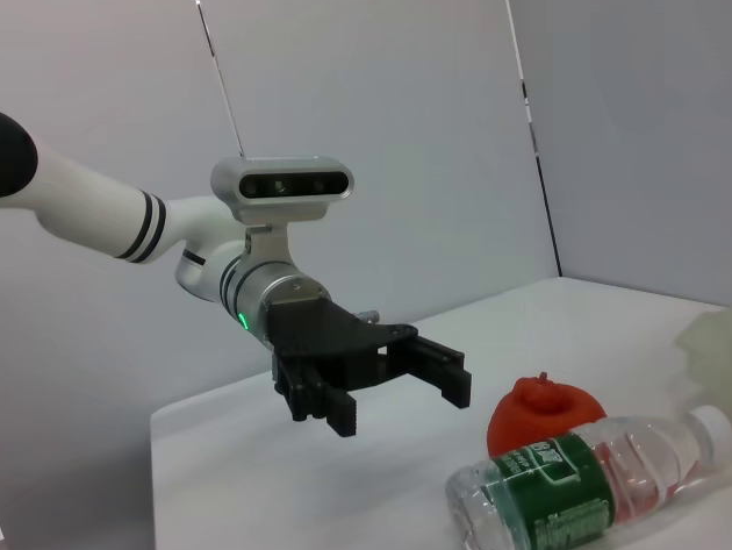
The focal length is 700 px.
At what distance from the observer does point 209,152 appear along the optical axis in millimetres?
853

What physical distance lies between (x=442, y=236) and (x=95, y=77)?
46.8 centimetres

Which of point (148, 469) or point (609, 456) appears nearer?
point (609, 456)

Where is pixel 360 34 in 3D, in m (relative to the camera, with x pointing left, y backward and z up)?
(0.006, -0.884, 0.301)

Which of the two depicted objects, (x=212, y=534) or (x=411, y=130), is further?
(x=411, y=130)

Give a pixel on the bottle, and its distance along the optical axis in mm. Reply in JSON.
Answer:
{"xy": [576, 485], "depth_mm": 392}

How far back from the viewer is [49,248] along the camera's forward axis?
2.631 ft

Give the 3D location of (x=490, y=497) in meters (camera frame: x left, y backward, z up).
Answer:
(-0.070, -0.394, -0.124)

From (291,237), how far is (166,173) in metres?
0.167

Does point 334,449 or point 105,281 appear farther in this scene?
point 105,281

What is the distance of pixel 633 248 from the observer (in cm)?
84.3

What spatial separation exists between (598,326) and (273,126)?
45.2 cm

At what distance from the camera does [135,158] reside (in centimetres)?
82.9

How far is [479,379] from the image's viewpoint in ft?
2.317

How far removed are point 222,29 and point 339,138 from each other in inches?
7.38

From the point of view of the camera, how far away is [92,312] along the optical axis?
830mm

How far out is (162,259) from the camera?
33.39 inches

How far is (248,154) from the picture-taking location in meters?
0.868
